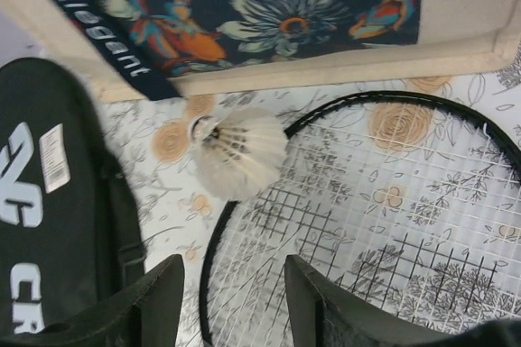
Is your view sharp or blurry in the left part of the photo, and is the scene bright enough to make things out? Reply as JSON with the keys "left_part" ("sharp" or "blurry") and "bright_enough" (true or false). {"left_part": "blurry", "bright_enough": true}
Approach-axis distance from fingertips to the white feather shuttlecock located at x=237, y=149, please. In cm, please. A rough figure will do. 13 centimeters
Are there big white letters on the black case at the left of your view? Yes, there are.
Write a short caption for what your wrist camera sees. Badminton gear on a floral-patterned surface
